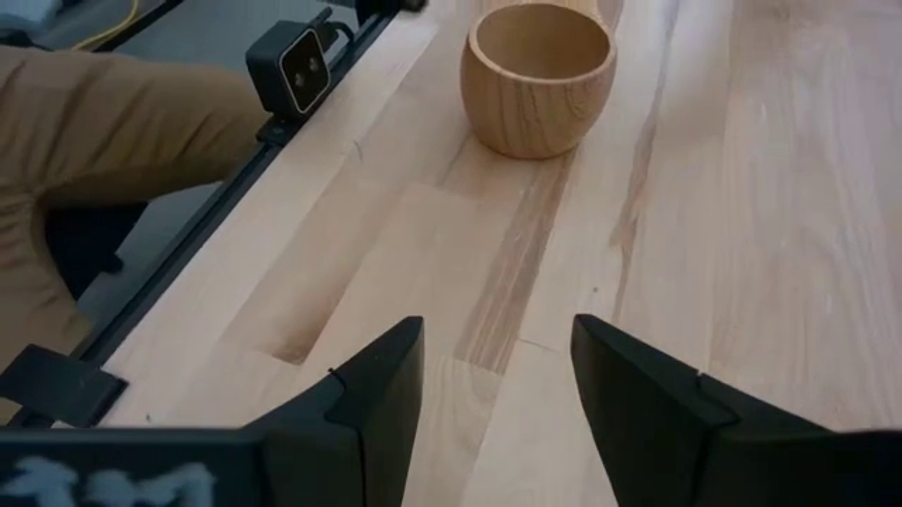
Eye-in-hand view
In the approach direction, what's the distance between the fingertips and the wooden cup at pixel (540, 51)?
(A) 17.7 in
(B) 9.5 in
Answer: (B)
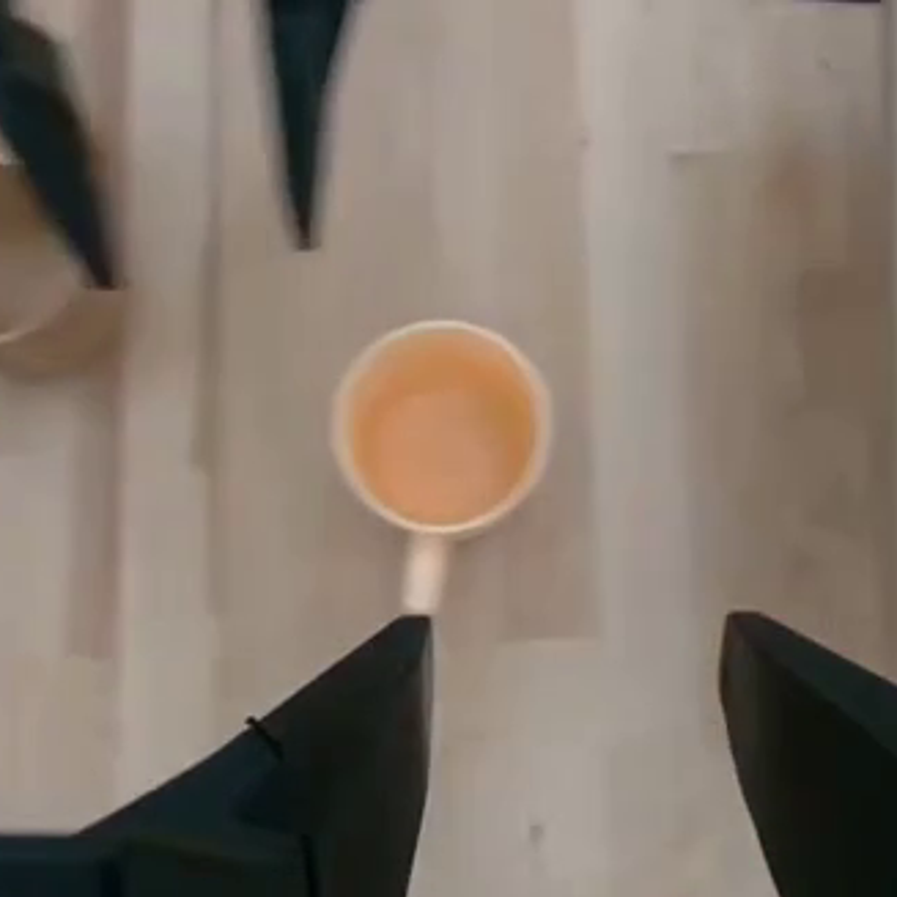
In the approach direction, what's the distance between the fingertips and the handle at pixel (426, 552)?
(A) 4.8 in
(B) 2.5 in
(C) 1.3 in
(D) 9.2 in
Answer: (D)
